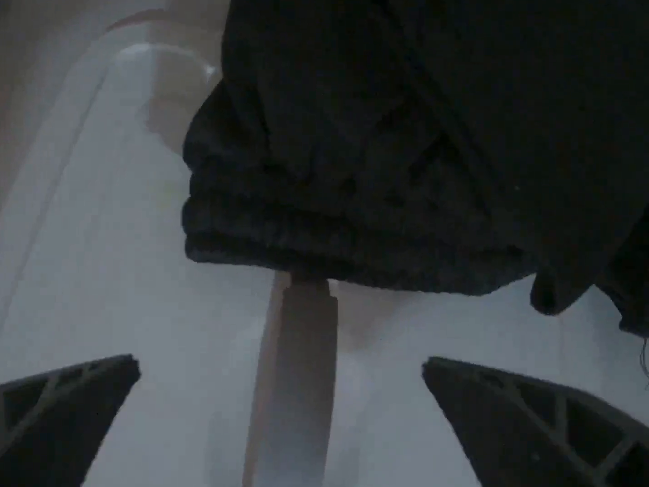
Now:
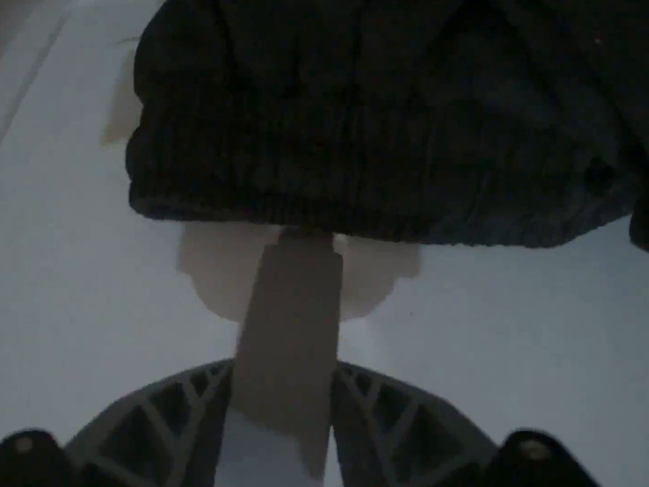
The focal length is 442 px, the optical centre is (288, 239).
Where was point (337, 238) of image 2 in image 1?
[331, 282]
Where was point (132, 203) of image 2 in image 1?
[187, 253]
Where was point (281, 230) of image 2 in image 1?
[292, 275]
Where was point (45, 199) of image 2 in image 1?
[101, 231]
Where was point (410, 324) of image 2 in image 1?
[378, 344]
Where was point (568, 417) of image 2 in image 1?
hidden
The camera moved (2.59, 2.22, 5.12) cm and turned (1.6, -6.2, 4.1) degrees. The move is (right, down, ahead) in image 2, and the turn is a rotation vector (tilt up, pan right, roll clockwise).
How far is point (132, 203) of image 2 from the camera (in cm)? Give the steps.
Same point in image 1: (187, 253)
Lens distortion: small
Corrected for the turn = (187, 253) rotated by (-1.6, 6.2, -4.1) degrees = (238, 270)
Parallax in x = 238 - 132 = 106 px
Pixels from centre = 238 - 288 = -50 px
Depth = (focal length * move right - pixels from centre * move ahead) / parallax = (442 * 2.59 - (-50) * 5.12) / 106 = (1144.78 - (-256)) / 106 = 1400.78 / 106 = 13.2 cm
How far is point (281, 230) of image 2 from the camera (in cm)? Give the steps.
Same point in image 1: (292, 275)
Lens distortion: small
Corrected for the turn = (292, 275) rotated by (-1.6, 6.2, -4.1) degrees = (343, 286)
Parallax in x = 343 - 281 = 62 px
Pixels from centre = 343 - 288 = 55 px
Depth = (focal length * move right - pixels from centre * move ahead) / parallax = (442 * 2.59 - 55 * 5.12) / 62 = (1144.78 - 281.6) / 62 = 863.18 / 62 = 13.9 cm
